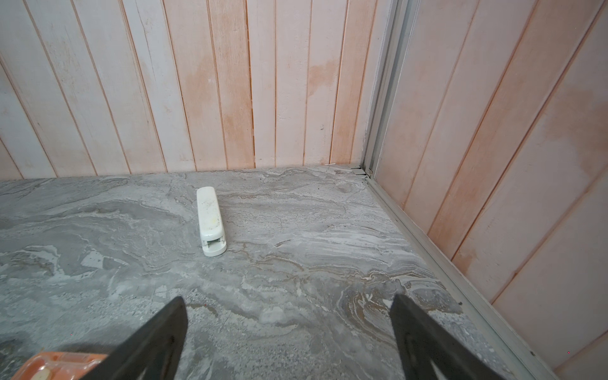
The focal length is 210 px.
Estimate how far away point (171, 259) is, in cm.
27.7
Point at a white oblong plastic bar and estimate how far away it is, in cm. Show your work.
Position in the image: (210, 217)
Edge pixels: (199, 223), (221, 219)
Apparent size = √((221 − 199)² + (223 − 219)²) = 22 px
True size ≈ 2.8 cm
Depth = focal length × true size ÷ apparent size = 210 × 2.8 ÷ 22 = 26.7 cm
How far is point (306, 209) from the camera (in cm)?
37.1
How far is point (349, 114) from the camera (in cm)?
48.5
